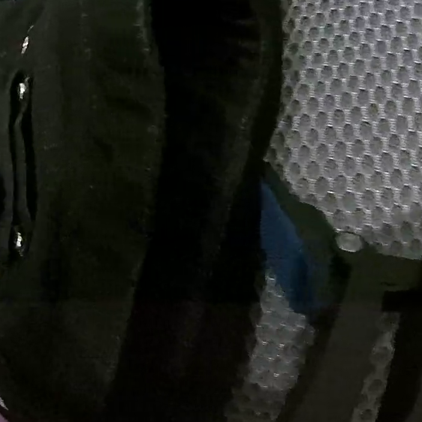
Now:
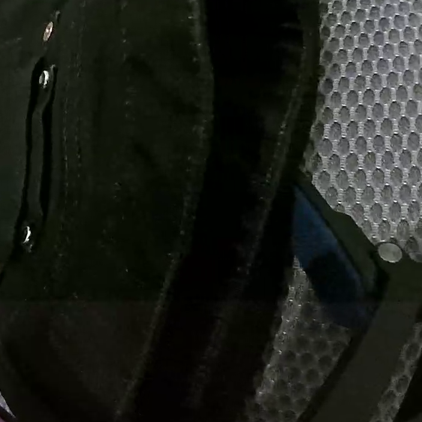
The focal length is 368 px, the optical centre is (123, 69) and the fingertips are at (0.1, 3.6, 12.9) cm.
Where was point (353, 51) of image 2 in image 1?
[319, 42]
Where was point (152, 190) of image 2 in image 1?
[117, 189]
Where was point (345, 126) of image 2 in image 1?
[314, 117]
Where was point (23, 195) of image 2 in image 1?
[13, 200]
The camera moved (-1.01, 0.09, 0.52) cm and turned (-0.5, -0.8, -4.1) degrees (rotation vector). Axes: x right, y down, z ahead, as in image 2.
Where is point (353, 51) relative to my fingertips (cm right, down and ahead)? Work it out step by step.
Match in image 1: (319, 42)
Lens distortion: too large to triangulate
Estimated depth ≈ 11.9 cm
Right of the camera ≈ 8.7 cm
Down from the camera ≈ -0.7 cm
Offset = (right, down, depth) - fingertips = (8.7, -0.7, 11.9) - (0.1, 3.6, 12.9) = (8.6, -4.3, -1.0) cm
Between the fingers? no
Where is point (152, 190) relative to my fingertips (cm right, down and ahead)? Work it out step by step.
Match in image 1: (117, 189)
Lens distortion: small
Corrected for the turn = (117, 189) rotated by (0.5, 0.8, 4.1) degrees = (114, 185)
Shift in x = 114 - 152 = -38 px
Pixels from centre = 114 - 123 = -9 px
Depth = (focal length · move right - pixels from centre · move ahead) / shift = (368 · (-1.01) - (-9) · 0.52) / (-38) = (-371.68 - (-4.68)) / (-38) = -367 / (-38) = 9.7 cm
Right of the camera = (x - centre x) · depth / focal length = (152 - 123) · 9.7 / 368 = 0.8 cm
Down from the camera = (y - centre y) · depth / focal length = (190 - 69) · 9.7 / 368 = 3.2 cm
Offset = (right, down, depth) - fingertips = (0.8, 3.2, 9.7) - (0.1, 3.6, 12.9) = (0.7, -0.4, -3.2) cm
Between the fingers? maybe
